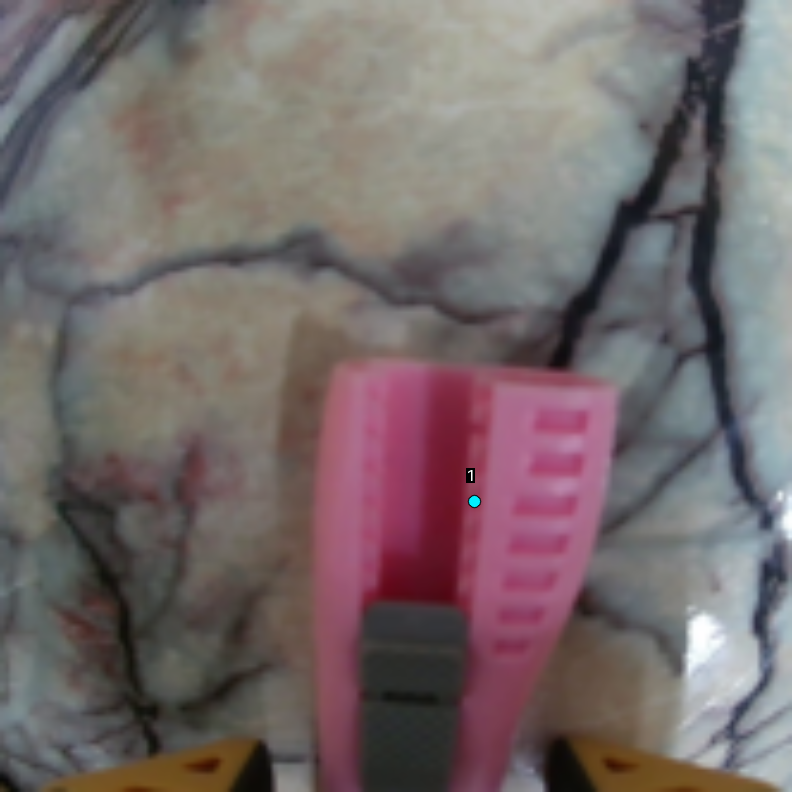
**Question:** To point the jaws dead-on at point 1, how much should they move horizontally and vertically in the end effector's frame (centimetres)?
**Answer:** right by 0.4, then up by 4.4

